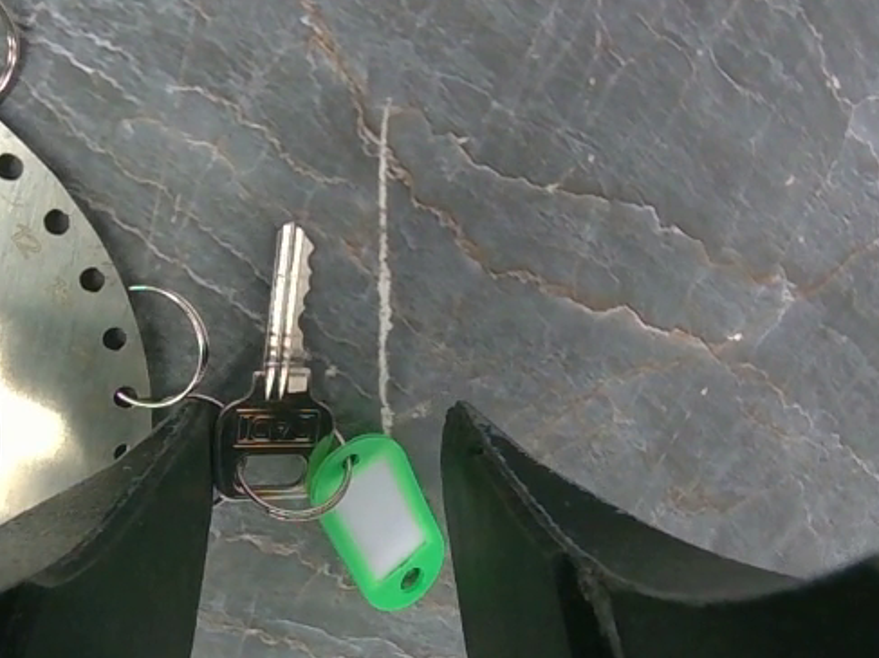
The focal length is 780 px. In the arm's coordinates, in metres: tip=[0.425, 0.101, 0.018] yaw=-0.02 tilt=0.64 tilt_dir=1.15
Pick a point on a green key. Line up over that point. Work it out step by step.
Green key: pixel (379, 523)
Going straight down, the gripper lands at: (323, 410)
Error right in the picture ≈ 0.009 m
Error up in the picture ≈ -0.023 m
Picture right, in the arm's axes = (cos(yaw), sin(yaw)) = (cos(-0.02), sin(-0.02)) = (1.000, -0.020)
Picture up, in the arm's axes = (-sin(yaw), cos(yaw)) = (0.020, 1.000)
Move = error right × picture right + error up × picture up = 0.009 × (1.000, -0.020) + (-0.023) × (0.020, 1.000) = (0.009, -0.023) m
New position = tip + move = (0.425, 0.101) + (0.009, -0.023) = (0.434, 0.078) m
Length of the move = √(0.009² + (-0.023)²) = 0.025 m
Lined up before the move (within 0.02 m)? 0.025 ≥ 0.02, so no
